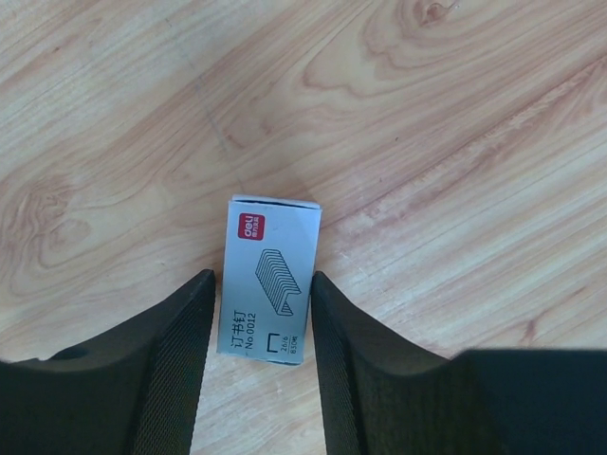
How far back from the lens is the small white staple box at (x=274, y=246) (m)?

Approx. 0.135 metres.

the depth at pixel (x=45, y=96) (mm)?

Approx. 138 millimetres.

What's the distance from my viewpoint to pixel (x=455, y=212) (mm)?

Approx. 154 millimetres.

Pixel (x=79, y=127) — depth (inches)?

Approx. 5.5 inches.

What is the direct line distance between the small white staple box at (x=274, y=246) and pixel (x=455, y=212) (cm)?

Approx. 7.0 centimetres.

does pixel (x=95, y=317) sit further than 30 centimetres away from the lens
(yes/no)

No.

